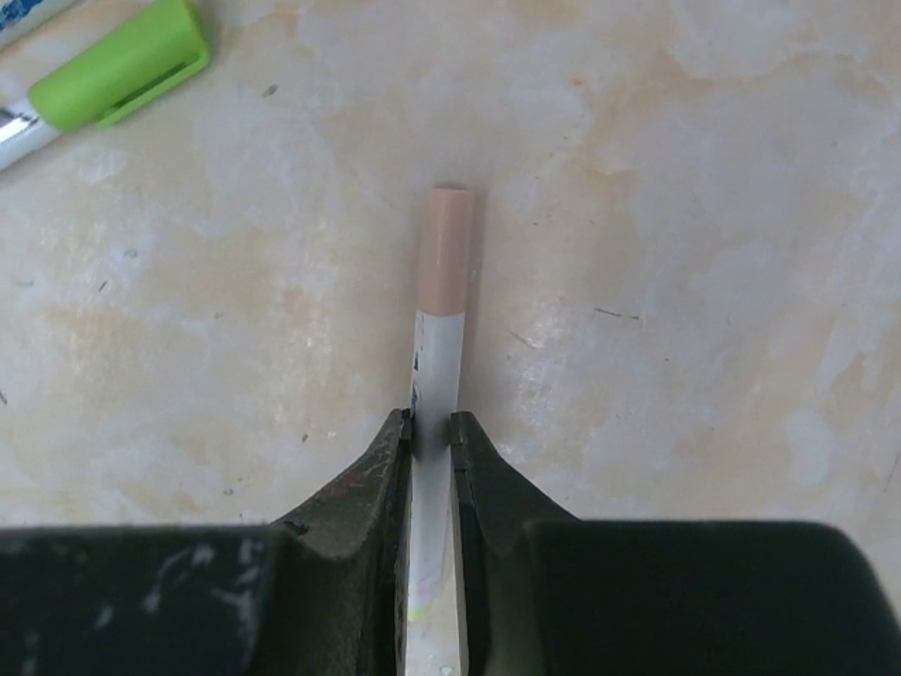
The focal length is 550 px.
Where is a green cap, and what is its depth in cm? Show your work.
Position in the image: (158, 48)
Opposite edges: (48, 121), (197, 22)
Size in the image = √((197 - 48)² + (121 - 22)²) = 179 px
Real size ≈ 4.1 cm
Depth = focal length · real size / size in the image = 550 · 4.1 / 179 = 12.6 cm
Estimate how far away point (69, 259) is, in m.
0.14
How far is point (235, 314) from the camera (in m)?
0.15
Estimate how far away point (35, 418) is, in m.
0.15
